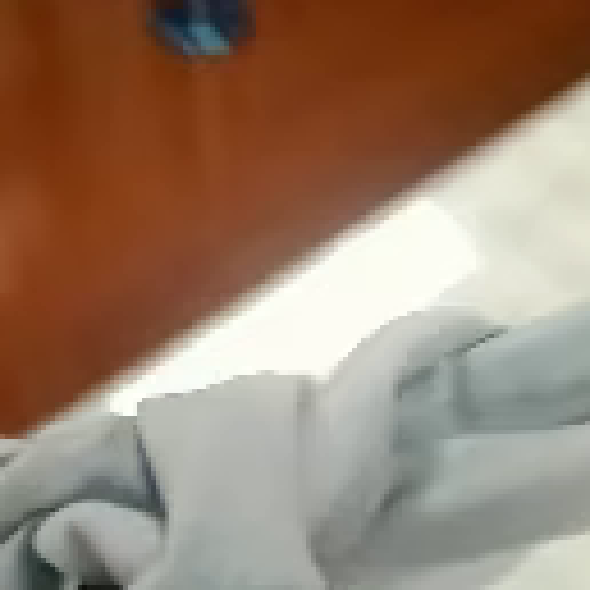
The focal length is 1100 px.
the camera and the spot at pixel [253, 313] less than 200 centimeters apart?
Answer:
yes
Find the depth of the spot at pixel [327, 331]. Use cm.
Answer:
about 82.8 centimeters
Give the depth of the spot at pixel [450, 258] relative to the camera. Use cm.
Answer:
about 87.6 centimeters
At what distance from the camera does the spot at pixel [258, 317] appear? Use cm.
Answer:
about 83.7 centimeters
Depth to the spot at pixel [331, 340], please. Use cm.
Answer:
about 82.2 centimeters
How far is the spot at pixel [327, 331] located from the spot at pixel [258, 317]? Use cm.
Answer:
about 5.3 centimeters
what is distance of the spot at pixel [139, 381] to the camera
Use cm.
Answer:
about 79.0 centimeters
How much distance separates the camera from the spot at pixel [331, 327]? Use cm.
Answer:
about 83.2 centimeters
